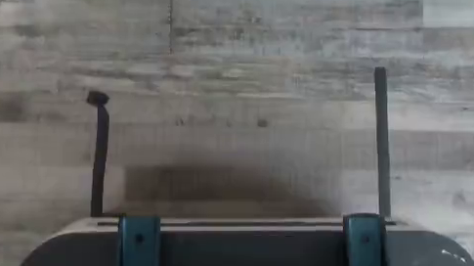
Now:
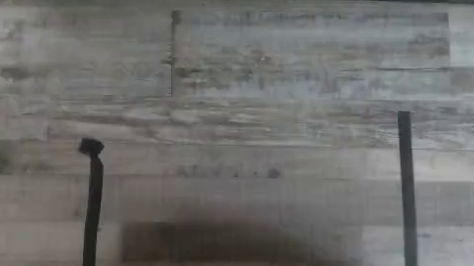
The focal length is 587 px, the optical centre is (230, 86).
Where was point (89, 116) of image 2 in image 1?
[95, 71]
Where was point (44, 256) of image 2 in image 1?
[56, 195]
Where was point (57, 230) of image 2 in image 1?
[67, 172]
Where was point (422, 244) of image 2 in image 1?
[394, 185]
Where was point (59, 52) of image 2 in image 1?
[67, 12]
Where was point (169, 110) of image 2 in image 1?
[168, 65]
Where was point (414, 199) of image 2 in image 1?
[389, 146]
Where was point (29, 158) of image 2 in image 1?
[42, 108]
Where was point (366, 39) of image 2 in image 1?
[348, 2]
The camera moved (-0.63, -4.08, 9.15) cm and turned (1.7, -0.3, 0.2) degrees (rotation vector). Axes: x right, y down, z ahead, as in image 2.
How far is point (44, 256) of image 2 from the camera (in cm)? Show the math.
Same point in image 1: (56, 195)
Lens distortion: small
Without the rotation = (56, 195) rotated by (-1.7, 0.3, -0.2) degrees = (59, 214)
Disparity in y = 214 - 256 = -42 px
Pixels from centre = 214 - 86 = 128 px
Depth = (focal length * move down - pixels from centre * move ahead) / disparity = (587 * (-4.08) - 128 * 9.15) / (-42) = (-2394.96 - 1171.2) / (-42) = -3566.16 / (-42) = 84.9 cm
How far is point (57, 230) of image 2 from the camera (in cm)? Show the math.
Same point in image 1: (67, 172)
Lens distortion: small
Without the rotation = (67, 172) rotated by (-1.7, 0.3, -0.2) degrees = (70, 190)
Disparity in y = 190 - 230 = -40 px
Pixels from centre = 190 - 86 = 104 px
Depth = (focal length * move down - pixels from centre * move ahead) / disparity = (587 * (-4.08) - 104 * 9.15) / (-40) = (-2394.96 - 951.6) / (-40) = -3346.56 / (-40) = 83.7 cm
